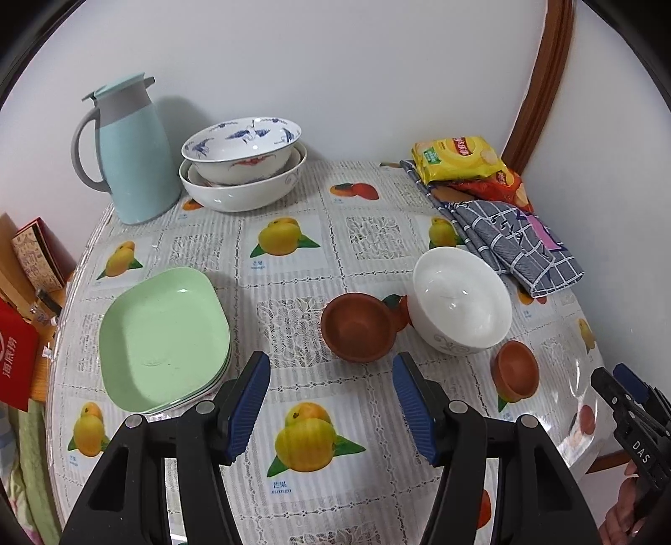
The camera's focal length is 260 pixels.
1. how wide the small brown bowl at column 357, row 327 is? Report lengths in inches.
roughly 2.8 in
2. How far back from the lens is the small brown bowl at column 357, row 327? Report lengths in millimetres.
roughly 253 mm
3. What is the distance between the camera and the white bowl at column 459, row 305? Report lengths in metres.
roughly 0.284 m
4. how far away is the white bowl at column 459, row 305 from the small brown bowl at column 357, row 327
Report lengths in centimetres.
roughly 13.4 cm
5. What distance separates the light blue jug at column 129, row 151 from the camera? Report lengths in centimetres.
roughly 23.3 cm
